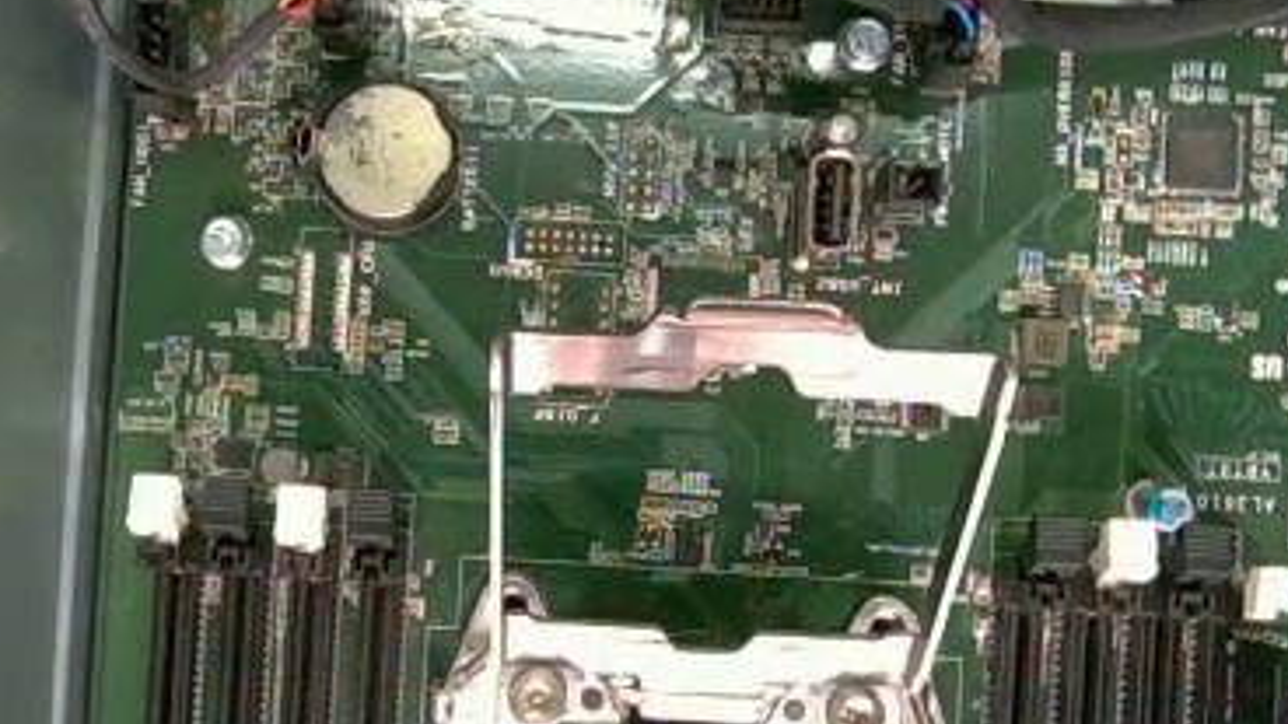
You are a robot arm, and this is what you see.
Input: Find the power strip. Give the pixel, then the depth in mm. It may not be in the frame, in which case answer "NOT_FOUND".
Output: NOT_FOUND
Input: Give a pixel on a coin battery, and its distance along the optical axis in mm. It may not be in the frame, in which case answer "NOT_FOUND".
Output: 372,152, 205 millimeters
